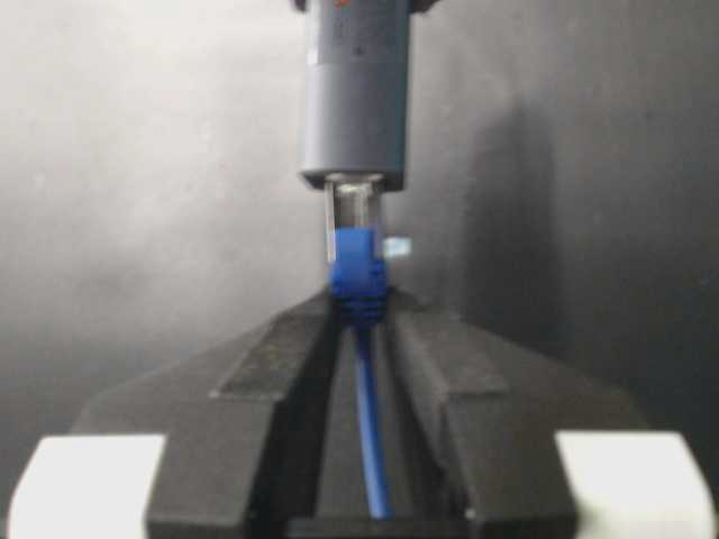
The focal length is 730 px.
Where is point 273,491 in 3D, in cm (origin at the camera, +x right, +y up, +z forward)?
(-0.9, -2.3, 8.0)

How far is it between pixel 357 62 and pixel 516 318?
0.110m

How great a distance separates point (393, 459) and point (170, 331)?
3.25 inches

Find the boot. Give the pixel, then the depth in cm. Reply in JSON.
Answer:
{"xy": [360, 271], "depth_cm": 14.2}

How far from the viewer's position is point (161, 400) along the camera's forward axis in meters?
0.084

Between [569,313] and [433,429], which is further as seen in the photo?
[569,313]

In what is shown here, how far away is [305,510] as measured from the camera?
112 mm

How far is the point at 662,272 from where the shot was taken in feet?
0.729

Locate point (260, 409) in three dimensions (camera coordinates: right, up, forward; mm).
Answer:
(-11, -15, 84)

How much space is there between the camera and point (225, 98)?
0.260m

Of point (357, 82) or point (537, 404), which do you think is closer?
point (537, 404)

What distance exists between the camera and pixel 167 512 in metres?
0.077

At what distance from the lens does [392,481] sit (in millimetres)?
211

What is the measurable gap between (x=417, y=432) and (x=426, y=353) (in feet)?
0.077

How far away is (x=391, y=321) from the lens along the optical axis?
137 mm

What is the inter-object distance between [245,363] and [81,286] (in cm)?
16.3

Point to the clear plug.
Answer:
(354,213)

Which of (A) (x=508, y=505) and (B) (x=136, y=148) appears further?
(B) (x=136, y=148)

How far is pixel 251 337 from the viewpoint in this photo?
11.2 cm
